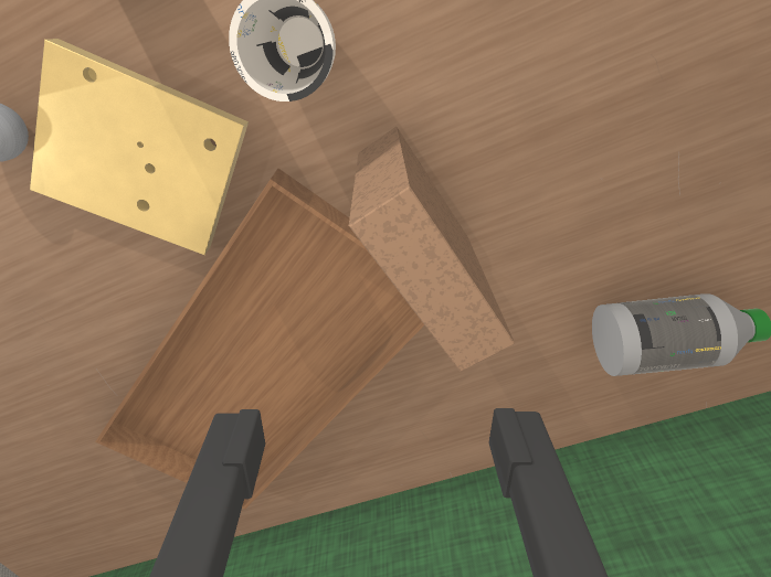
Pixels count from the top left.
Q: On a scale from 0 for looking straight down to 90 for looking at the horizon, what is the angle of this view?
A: 29 deg
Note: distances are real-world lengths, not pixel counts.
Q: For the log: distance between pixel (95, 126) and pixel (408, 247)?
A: 11.0 inches
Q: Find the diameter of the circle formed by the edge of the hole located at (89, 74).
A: 0.4 inches
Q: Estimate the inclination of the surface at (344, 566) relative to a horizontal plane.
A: 90 deg
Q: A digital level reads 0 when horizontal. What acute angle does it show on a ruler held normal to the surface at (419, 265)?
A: 90 deg
